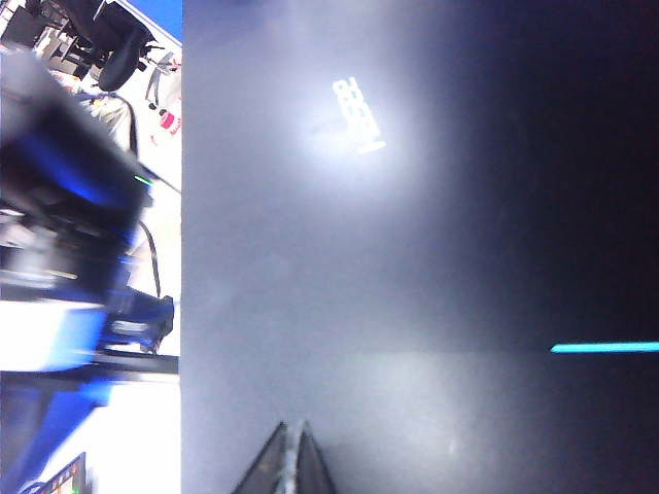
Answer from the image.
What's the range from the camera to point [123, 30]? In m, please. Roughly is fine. 3.01m
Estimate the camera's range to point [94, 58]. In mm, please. 3324mm
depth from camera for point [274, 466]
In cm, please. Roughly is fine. 8cm
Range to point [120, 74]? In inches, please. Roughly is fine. 121in
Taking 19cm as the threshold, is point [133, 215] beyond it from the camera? yes
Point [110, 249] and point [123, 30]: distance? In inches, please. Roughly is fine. 131in
